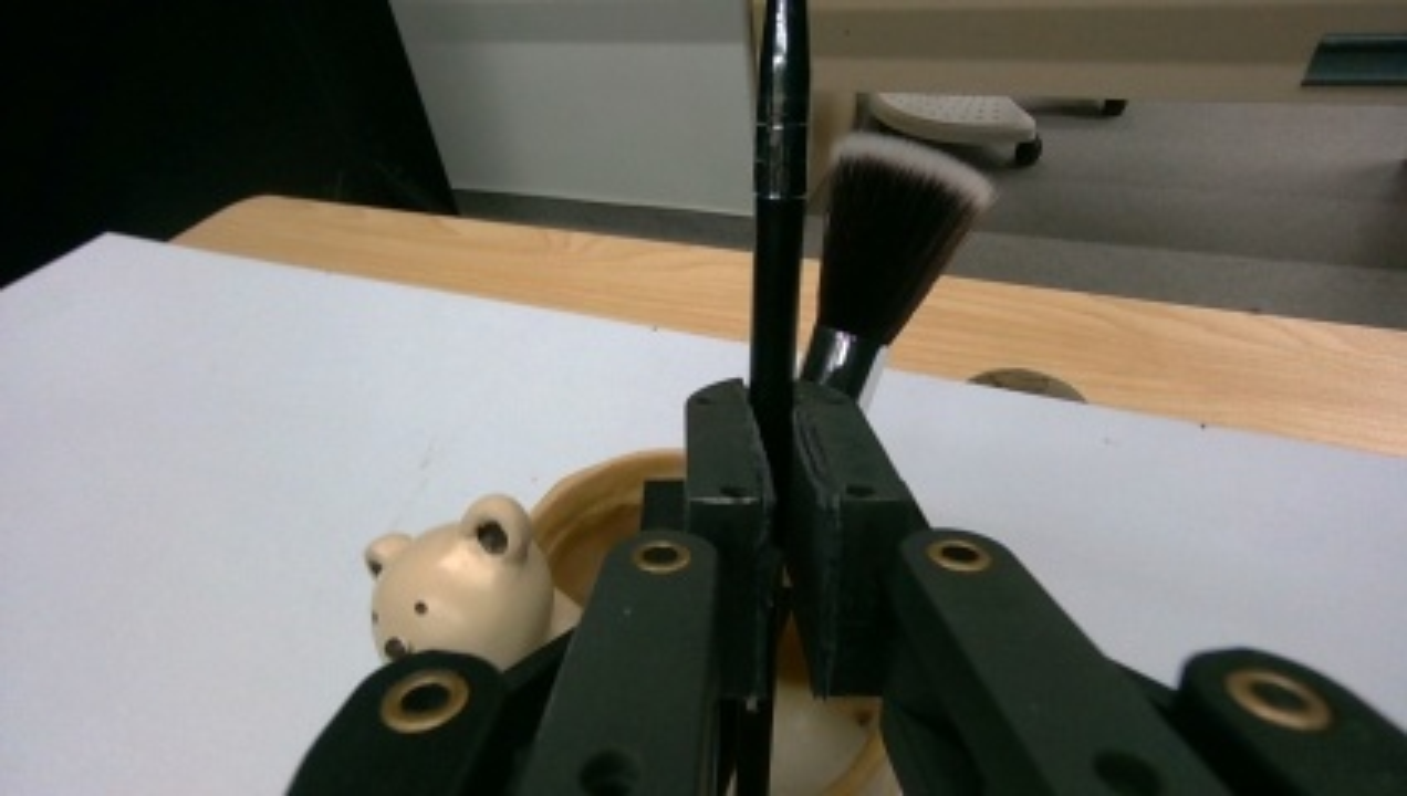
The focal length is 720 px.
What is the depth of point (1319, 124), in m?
1.596
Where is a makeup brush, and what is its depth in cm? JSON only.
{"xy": [910, 197], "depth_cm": 8.8}
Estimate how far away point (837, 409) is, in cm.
10.0
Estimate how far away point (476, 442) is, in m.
0.270
